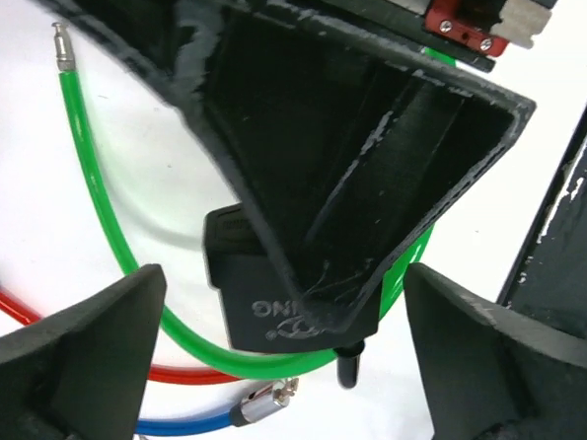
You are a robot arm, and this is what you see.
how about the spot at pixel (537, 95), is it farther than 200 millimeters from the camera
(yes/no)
yes
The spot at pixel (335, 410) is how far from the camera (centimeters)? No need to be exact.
40 centimeters
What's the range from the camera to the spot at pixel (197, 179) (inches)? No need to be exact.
13 inches
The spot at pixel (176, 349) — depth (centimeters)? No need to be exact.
40 centimeters
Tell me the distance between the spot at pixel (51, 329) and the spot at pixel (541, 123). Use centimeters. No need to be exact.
29 centimeters
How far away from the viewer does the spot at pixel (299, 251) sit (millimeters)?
103 millimeters
